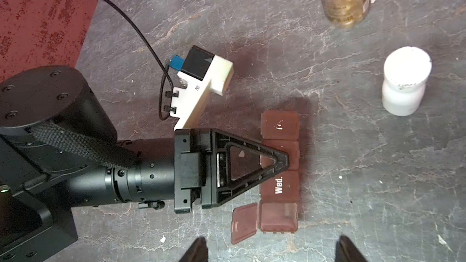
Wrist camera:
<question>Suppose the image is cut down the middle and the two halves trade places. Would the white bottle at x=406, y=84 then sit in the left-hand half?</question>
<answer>Yes</answer>
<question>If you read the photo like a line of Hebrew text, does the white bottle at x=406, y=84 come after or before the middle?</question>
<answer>Before</answer>
